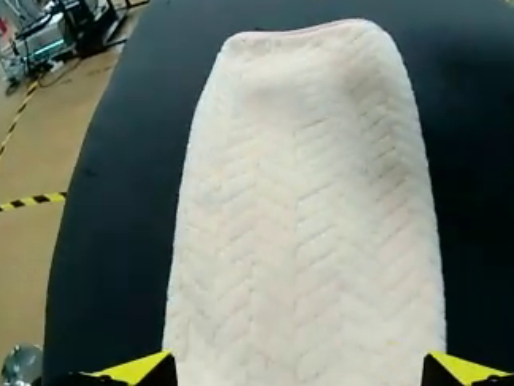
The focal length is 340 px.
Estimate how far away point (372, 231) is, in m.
0.21
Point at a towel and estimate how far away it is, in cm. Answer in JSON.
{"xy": [306, 218], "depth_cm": 21.7}
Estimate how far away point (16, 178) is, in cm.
121.6
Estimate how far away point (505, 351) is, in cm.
19.7
